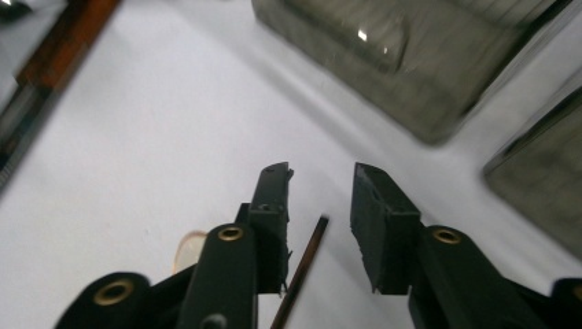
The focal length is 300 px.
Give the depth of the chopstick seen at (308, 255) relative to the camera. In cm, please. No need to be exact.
14cm
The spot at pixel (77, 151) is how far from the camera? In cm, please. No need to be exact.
18cm
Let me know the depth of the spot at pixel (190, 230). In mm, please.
148mm
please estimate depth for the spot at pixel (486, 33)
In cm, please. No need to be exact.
9cm
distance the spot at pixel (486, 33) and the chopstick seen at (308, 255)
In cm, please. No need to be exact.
11cm
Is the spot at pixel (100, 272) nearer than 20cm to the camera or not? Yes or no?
Yes
